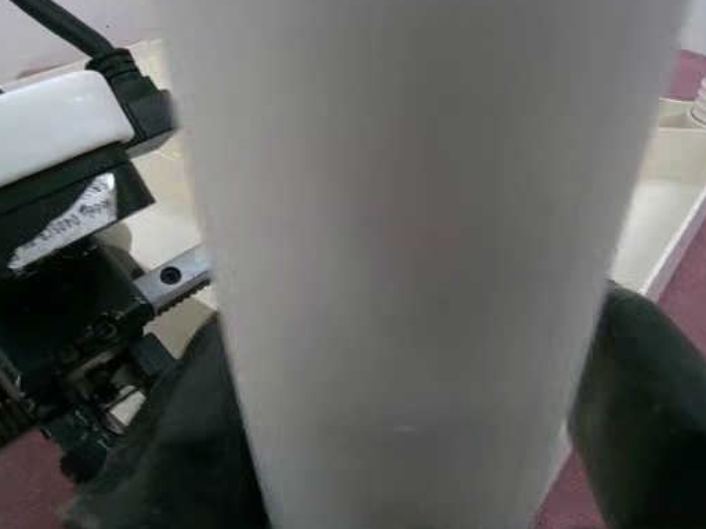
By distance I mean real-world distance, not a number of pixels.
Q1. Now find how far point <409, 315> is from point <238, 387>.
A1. 22 millimetres

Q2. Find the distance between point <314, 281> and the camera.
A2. 60 millimetres

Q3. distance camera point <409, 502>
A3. 63 millimetres

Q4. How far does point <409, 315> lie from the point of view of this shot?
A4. 60 millimetres

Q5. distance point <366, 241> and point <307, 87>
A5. 16 millimetres

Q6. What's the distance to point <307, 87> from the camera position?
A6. 50 millimetres

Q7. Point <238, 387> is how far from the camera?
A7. 66 millimetres

